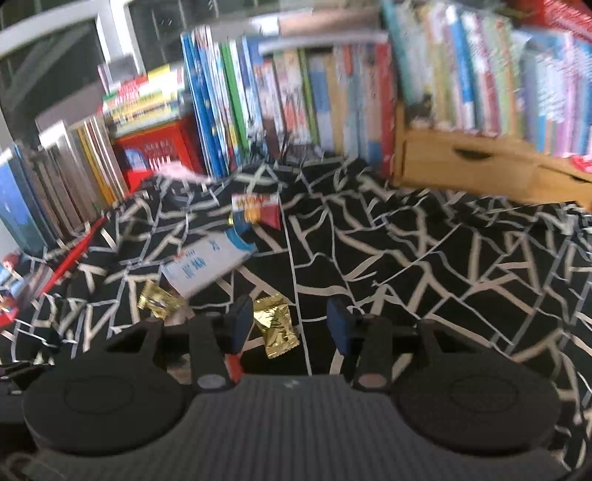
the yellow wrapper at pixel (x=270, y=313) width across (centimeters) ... 3.3
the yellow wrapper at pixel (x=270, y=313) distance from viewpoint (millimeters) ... 275
